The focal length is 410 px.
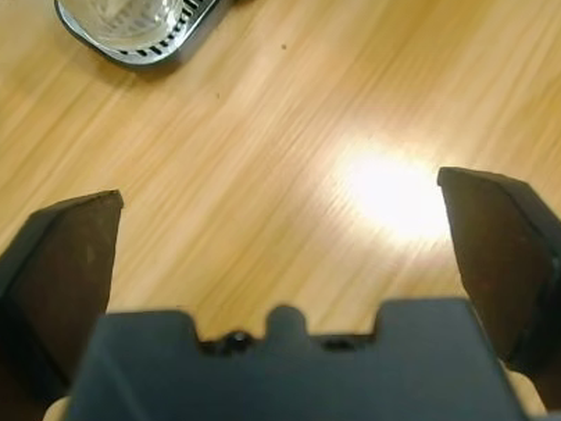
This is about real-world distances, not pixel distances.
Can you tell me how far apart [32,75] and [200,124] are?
0.360ft

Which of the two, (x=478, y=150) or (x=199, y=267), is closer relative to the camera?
(x=199, y=267)

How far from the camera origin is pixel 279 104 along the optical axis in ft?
0.907

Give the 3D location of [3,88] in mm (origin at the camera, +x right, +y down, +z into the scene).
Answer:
(-174, -77, 259)

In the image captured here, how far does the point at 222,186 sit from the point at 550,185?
225mm

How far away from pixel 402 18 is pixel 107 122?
213mm

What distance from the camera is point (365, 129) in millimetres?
280

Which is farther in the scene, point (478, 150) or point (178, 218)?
point (478, 150)

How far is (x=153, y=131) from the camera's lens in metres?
0.265

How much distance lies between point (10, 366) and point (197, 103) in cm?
21.9

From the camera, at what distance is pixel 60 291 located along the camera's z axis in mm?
87

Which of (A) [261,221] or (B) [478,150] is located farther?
(B) [478,150]

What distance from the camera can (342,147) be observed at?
0.908 feet

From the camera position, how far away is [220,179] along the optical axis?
0.871 ft

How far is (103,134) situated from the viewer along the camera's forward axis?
10.30 inches

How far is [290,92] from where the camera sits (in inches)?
10.96

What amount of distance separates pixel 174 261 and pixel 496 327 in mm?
201

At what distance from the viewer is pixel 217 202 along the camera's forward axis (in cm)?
26.3

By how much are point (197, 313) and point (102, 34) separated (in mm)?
167

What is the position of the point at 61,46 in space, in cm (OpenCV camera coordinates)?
(-14.1, -10.5, 26.6)

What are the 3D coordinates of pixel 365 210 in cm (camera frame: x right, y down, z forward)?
(5.6, 0.0, 27.2)
